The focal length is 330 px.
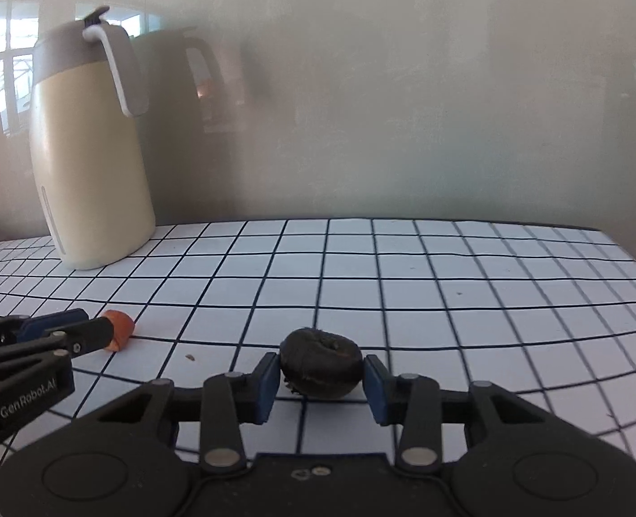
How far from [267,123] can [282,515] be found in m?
0.386

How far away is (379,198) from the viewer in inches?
15.71

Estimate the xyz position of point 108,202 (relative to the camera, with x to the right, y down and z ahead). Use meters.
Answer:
(-0.215, -0.061, 0.295)

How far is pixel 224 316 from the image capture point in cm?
23.5

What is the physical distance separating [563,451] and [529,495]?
0.017 meters

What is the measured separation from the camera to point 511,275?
0.851ft

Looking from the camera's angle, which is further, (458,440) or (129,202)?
(129,202)

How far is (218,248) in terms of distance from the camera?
1.076ft

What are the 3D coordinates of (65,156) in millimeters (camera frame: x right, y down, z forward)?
(-250, -107, 252)

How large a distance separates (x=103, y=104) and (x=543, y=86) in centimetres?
49.2

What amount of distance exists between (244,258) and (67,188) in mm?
203

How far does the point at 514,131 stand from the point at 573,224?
16.9cm

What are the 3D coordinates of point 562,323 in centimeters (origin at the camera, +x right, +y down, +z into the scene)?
(18.4, 4.5, 20.1)

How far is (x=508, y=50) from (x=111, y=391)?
1.636ft

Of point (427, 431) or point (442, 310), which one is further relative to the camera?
point (442, 310)

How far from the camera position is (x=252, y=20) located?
308 millimetres

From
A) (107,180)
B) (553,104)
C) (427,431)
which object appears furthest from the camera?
(553,104)

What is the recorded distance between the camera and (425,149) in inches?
14.35

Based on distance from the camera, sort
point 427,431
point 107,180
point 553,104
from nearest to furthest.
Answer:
point 427,431 < point 107,180 < point 553,104

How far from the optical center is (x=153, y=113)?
365 millimetres

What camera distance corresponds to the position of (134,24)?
1.005 ft

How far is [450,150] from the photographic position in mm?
361
